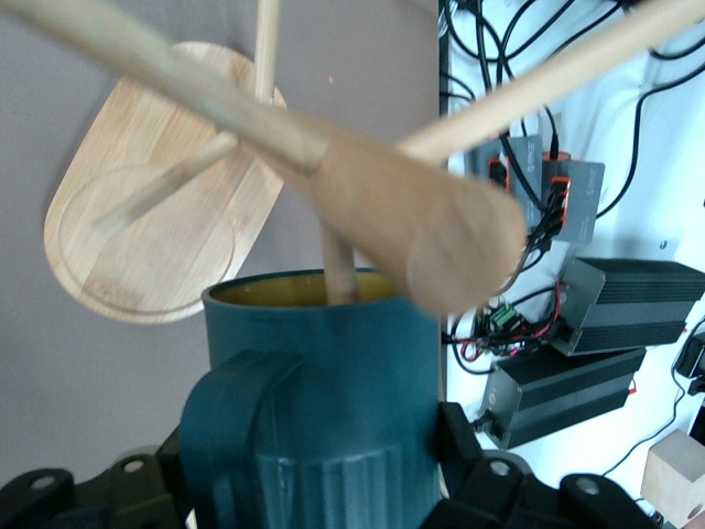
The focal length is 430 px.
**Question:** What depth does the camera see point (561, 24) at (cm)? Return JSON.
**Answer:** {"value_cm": 40.5}

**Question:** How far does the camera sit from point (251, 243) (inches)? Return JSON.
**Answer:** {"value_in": 13.9}

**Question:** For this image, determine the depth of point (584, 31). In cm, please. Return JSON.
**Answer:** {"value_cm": 41.6}

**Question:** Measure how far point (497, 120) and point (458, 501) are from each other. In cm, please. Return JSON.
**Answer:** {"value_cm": 8.5}

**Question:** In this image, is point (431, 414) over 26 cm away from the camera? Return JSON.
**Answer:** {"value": false}

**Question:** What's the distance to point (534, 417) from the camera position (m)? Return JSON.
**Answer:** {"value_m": 0.579}

